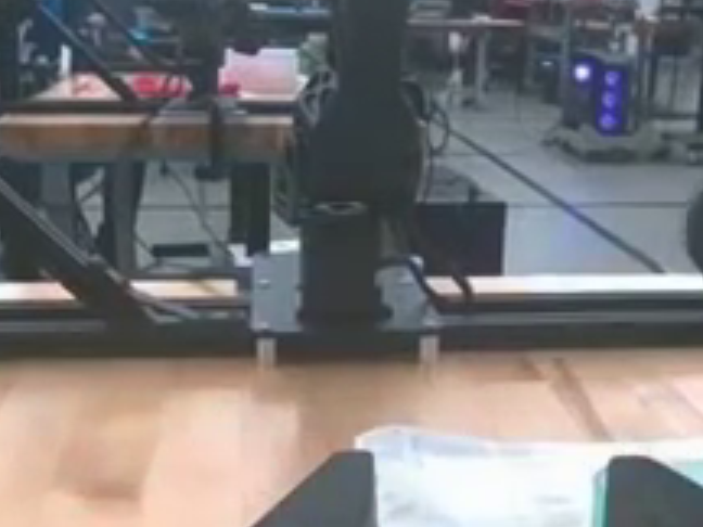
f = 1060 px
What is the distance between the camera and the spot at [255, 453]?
Roughly 0.55 m
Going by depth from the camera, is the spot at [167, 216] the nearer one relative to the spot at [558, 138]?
Yes
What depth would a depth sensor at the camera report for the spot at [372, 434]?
Roughly 0.54 m
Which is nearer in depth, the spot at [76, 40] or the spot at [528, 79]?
The spot at [76, 40]
